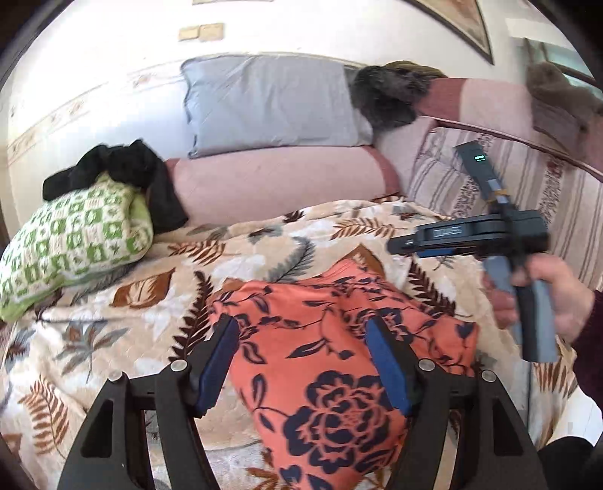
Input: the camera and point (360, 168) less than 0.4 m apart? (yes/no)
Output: no
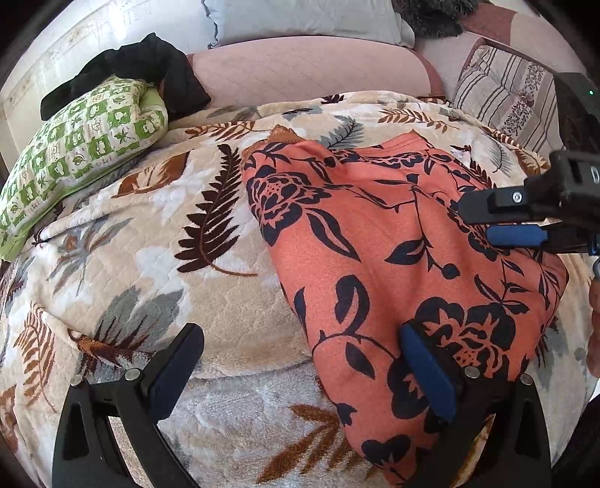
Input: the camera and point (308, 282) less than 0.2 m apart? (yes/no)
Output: yes
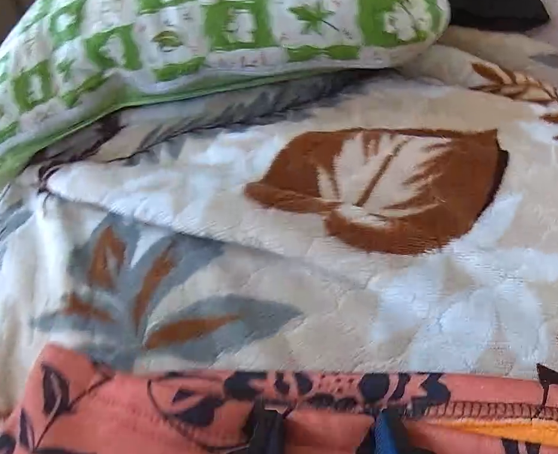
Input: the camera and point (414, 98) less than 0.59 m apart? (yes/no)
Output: yes
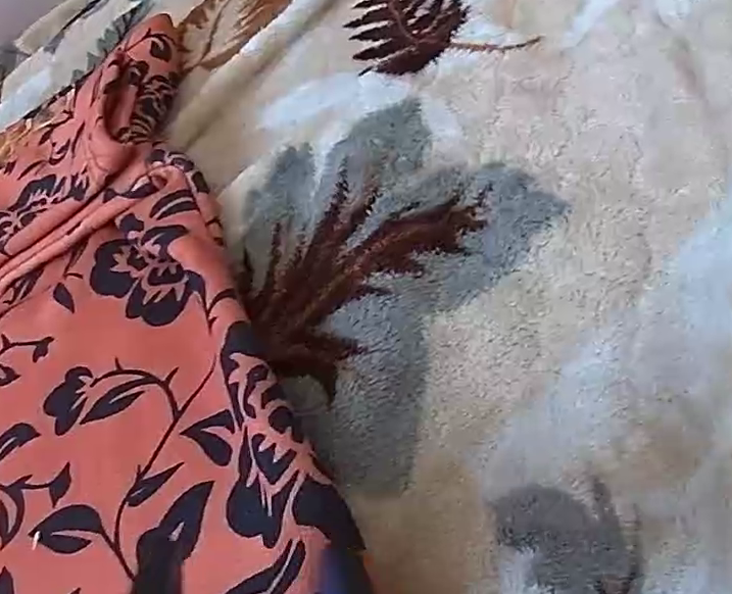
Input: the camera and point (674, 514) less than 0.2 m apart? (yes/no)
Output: yes
